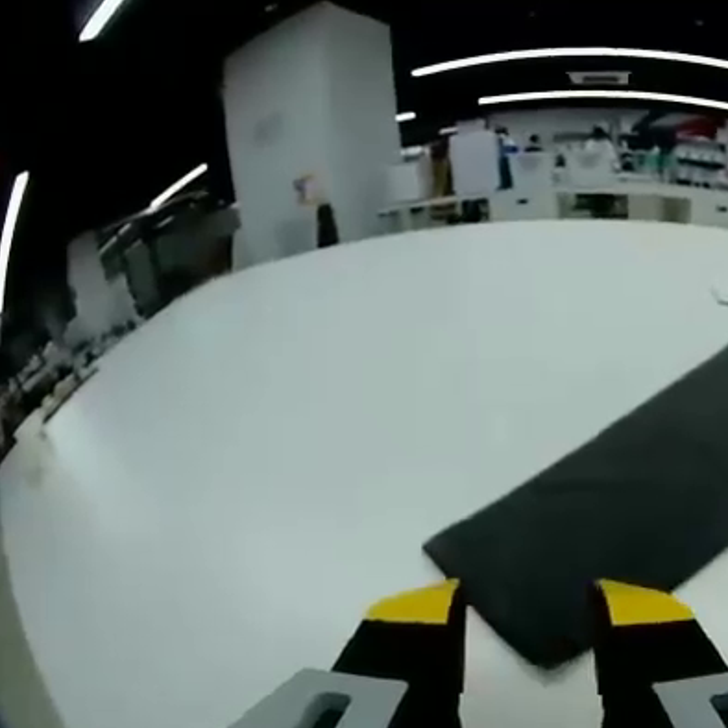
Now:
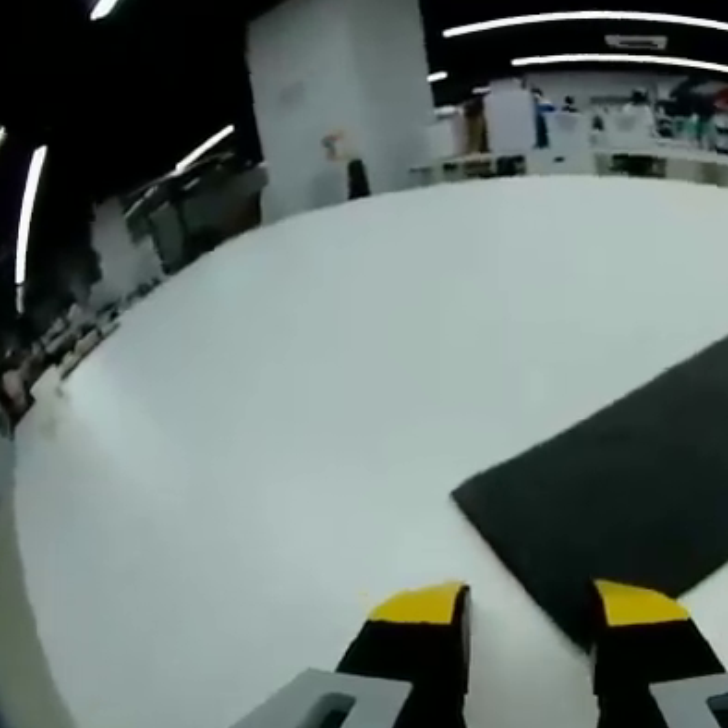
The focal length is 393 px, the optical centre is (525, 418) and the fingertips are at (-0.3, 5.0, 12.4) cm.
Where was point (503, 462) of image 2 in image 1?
[473, 514]
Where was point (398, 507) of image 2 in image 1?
[376, 555]
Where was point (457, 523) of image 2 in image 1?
[431, 572]
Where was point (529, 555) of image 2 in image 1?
[504, 593]
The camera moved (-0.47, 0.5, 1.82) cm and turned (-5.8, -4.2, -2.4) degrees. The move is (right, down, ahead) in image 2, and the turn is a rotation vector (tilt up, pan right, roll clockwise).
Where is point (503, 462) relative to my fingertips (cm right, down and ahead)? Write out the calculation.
In image 1: (473, 514)
Lens distortion: small
With the camera's turn undone = (473, 514) rotated by (5.8, 4.2, 2.4) degrees = (500, 471)
Parallax in y = 471 - 462 = 9 px, too small to triangulate
Depth by eye: about 17.4 cm
Right of the camera = (x - centre x) * depth / focal length = (503 - 525) * 17.4 / 393 = -1.0 cm
Down from the camera = (y - centre y) * depth / focal length = (462 - 418) * 17.4 / 393 = 1.9 cm
From the fingertips = (right, down, depth) - fingertips = (-1.0, 1.9, 17.4) - (-0.3, 5.0, 12.4) = (-0.7, -3.1, 5.0) cm
Is that point where the fingertips would close? no
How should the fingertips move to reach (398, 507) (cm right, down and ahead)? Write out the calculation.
In image 1: (376, 555)
Lens distortion: too large to triangulate
Depth by eye: about 16.1 cm
Right of the camera: about -5.5 cm
Down from the camera: about 3.8 cm
From the fingertips = (right, down, depth) - fingertips = (-5.5, 3.8, 16.1) - (-0.3, 5.0, 12.4) = (-5.2, -1.2, 3.7) cm
Is that point where the fingertips would close? no
